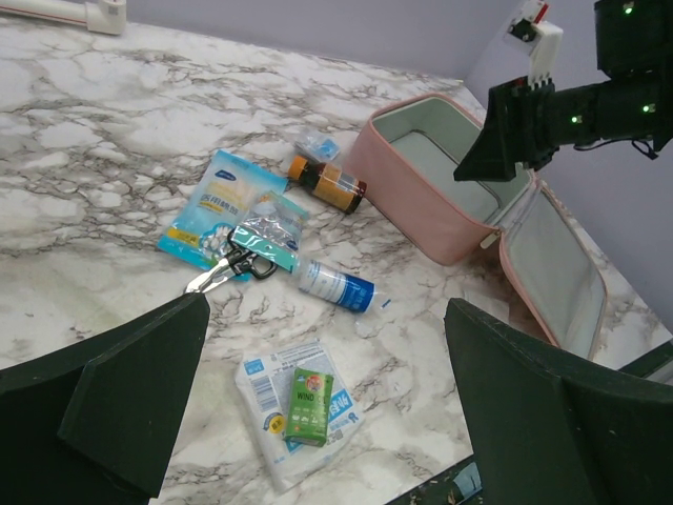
Prompt: Not the length, the width: how wide is the green box at (307,402)? Give it in centimetres.
Response: 3.4 centimeters

Prompt: Let me know the length of the green box at (307,402). Give it in centimetres.
Response: 5.9 centimeters

Prompt: What's the distance to the green box at (307,402) from the camera position? Give it in centimetres.
Response: 34.4 centimeters

Prompt: Range to the table at (106,117)? Give it in centimetres.
Response: 48.1 centimeters

